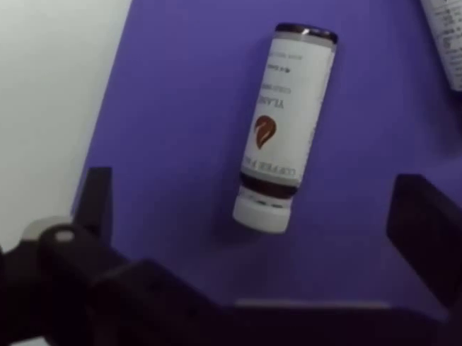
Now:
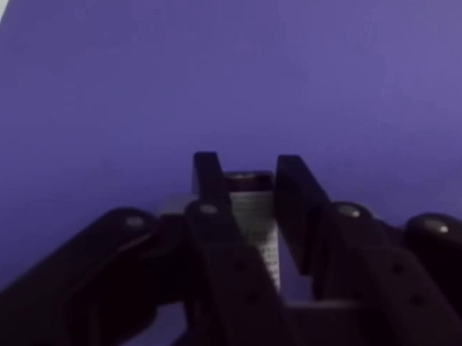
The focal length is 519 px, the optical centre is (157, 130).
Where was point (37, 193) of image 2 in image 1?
[201, 120]
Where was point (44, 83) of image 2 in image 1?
[197, 4]
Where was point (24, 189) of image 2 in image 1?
[187, 118]
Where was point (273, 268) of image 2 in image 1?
moved
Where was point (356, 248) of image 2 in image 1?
on the gripper
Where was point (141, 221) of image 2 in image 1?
on the gripper
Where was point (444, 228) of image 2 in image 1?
on the gripper
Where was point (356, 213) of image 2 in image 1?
on the gripper
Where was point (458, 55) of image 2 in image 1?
out of view
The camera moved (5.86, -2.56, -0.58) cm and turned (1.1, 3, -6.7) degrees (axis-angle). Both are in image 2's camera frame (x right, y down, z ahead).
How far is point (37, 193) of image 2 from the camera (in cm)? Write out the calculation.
Same point in image 1: (201, 120)
Lens distortion: small
With the camera's turn undone = (201, 120) rotated by (-1.1, -3, 6.7) degrees = (174, 134)
Parallax in x = 174 − 37 = 137 px
Pixels from centre = 174 − 157 = 17 px
Depth = (focal length × move right − pixels from centre × move ahead) / parallax = (519 × 5.86 − 17 × (-0.58)) / 137 = (3041.34 − (-9.86)) / 137 = 3051.2 / 137 = 22.3 cm
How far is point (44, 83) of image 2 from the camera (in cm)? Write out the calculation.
Same point in image 1: (197, 4)
Lens distortion: small
With the camera's turn undone = (197, 4) rotated by (-1.1, -3, 6.7) degrees = (183, 19)
Parallax in x = 183 − 44 = 139 px
Pixels from centre = 183 − 157 = 26 px
Depth = (focal length × move right − pixels from centre × move ahead) / parallax = (519 × 5.86 − 26 × (-0.58)) / 139 = (3041.34 − (-15.08)) / 139 = 3056.42 / 139 = 22.0 cm
